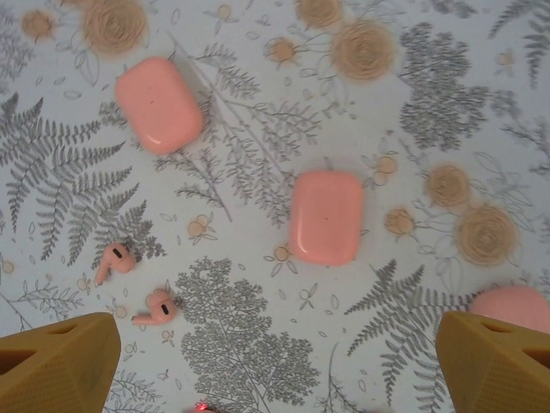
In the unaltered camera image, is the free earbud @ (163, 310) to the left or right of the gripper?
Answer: left
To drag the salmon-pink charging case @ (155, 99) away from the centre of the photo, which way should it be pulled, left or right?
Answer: left
